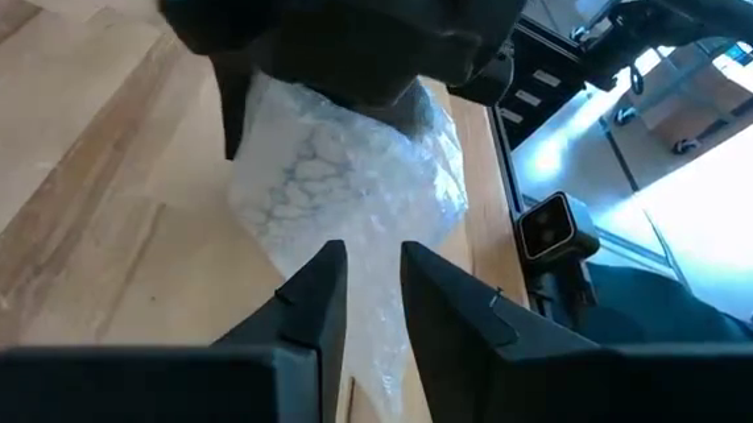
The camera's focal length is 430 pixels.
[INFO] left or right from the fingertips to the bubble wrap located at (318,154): left
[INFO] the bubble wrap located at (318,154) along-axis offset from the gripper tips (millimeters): 63
